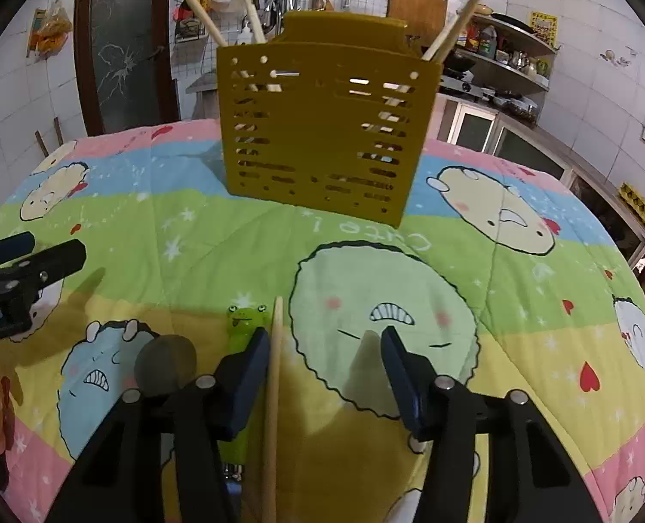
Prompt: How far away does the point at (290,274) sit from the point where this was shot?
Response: 15.8 centimetres

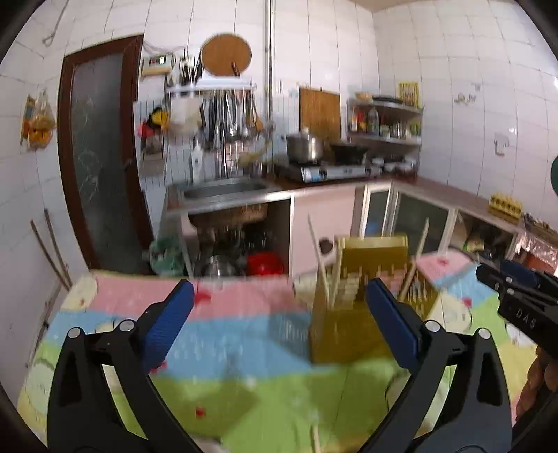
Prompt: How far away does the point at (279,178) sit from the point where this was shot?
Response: 140.2 centimetres

